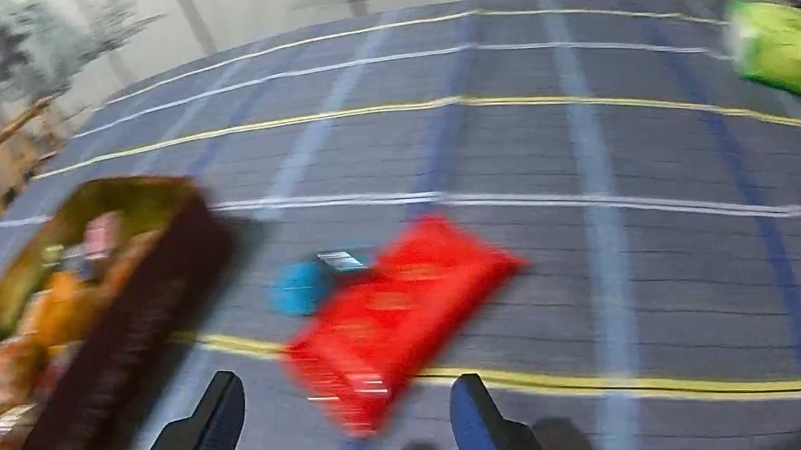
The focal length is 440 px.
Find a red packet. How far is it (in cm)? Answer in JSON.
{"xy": [400, 314], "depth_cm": 18.7}
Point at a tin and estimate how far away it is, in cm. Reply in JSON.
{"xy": [107, 339], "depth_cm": 19.8}
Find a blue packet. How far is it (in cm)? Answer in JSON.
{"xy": [296, 286], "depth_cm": 20.5}
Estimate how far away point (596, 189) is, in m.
0.213
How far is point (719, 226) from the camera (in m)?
0.168
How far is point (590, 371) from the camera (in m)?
0.154
